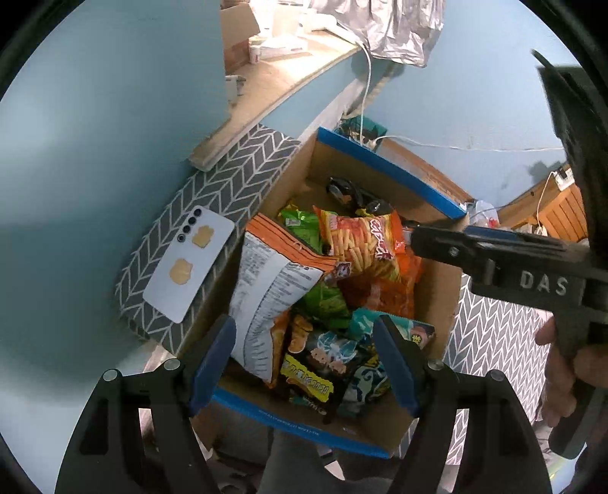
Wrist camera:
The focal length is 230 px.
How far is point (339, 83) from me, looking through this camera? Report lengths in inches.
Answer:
28.0 in
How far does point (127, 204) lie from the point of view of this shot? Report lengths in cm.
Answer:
22.8 cm
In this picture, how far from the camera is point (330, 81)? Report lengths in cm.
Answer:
61.1 cm
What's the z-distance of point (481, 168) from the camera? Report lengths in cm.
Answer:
99.9 cm
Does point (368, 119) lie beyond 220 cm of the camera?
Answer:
no
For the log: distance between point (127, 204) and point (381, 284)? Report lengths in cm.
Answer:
31.4 cm
